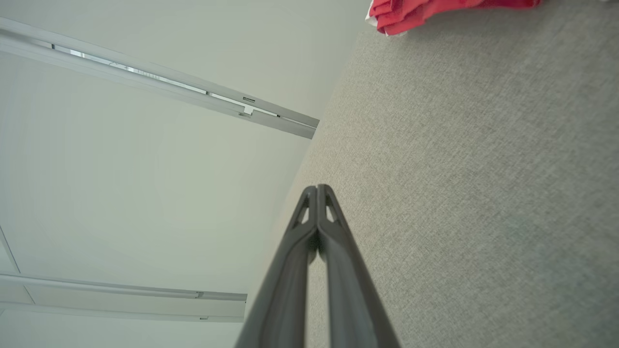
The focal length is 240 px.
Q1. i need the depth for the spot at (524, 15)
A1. About 13.4 centimetres

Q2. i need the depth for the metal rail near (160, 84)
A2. About 59.1 centimetres

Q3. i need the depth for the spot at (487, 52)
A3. About 15.1 centimetres

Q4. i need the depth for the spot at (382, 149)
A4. About 22.6 centimetres

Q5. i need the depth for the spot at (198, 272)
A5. About 103.6 centimetres

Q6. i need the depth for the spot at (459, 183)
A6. About 15.1 centimetres

